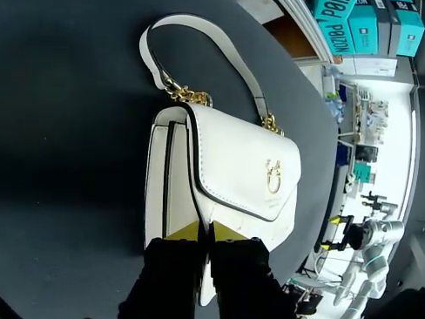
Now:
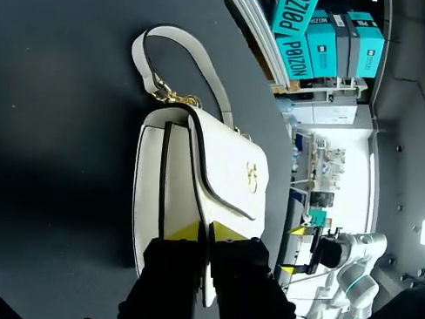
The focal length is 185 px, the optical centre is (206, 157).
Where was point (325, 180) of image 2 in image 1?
[369, 134]
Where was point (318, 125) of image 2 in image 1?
[360, 76]
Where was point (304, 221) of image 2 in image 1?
[348, 182]
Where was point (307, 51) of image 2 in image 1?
[349, 33]
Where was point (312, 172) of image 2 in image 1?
[357, 124]
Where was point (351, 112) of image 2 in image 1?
[392, 66]
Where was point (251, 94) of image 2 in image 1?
[307, 124]
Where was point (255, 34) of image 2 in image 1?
[296, 19]
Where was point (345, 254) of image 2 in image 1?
[365, 241]
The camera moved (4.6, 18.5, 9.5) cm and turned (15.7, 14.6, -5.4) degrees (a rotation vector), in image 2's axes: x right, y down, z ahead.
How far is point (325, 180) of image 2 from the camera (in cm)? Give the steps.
Same point in image 1: (369, 134)
Lens distortion: too large to triangulate
Depth ≈ 441.9 cm
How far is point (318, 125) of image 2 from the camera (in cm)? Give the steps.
Same point in image 1: (360, 76)
Lens distortion: too large to triangulate
Depth ≈ 430.2 cm
